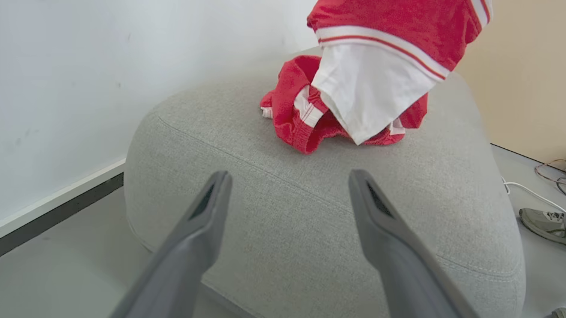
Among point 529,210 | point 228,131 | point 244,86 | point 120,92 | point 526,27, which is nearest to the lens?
point 228,131

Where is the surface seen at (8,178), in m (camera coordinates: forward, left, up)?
(0.475, 0.463, -0.033)

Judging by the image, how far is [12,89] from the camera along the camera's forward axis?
42.9 cm

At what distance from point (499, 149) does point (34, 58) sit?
1.769 m

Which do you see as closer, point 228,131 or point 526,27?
point 228,131

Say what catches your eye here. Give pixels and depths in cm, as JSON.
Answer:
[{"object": "shorts", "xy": [298, 128], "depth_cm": 34.1}]

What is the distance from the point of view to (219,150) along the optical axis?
0.374m

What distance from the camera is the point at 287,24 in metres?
1.163

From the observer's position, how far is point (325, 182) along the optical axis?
34.8 cm

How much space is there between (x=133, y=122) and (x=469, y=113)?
0.751 m

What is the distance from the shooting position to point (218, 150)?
0.374 meters

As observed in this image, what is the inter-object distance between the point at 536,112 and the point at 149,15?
5.275ft

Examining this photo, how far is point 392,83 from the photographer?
1.018ft

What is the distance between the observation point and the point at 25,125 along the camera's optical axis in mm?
468

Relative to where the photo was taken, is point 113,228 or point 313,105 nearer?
point 313,105

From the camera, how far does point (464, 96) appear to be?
0.734 metres

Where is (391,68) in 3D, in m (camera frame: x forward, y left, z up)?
(0.301, -0.113, 0.095)

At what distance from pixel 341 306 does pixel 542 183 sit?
1372mm
